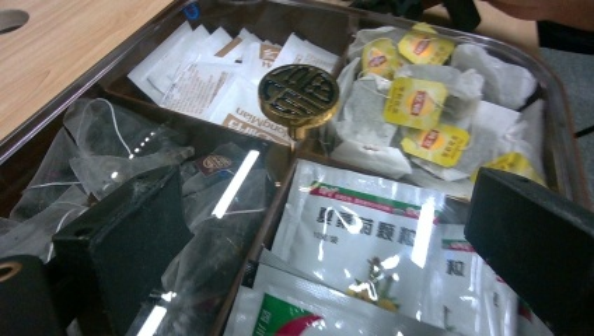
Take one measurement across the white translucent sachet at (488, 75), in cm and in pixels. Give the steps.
True span: about 5.0 cm
Edges: (452, 58), (529, 96)
Apparent span = sqrt((529 - 452)^2 + (96 - 58)^2) = 86 px
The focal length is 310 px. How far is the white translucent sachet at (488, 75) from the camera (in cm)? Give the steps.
Depth = focal length * true span / apparent span = 310 * 5.0 / 86 = 18.0 cm
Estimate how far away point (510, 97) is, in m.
0.183
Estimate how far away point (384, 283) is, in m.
0.121
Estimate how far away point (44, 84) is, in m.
0.255
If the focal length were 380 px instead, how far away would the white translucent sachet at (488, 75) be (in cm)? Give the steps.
Depth = focal length * true span / apparent span = 380 * 5.0 / 86 = 22.1 cm
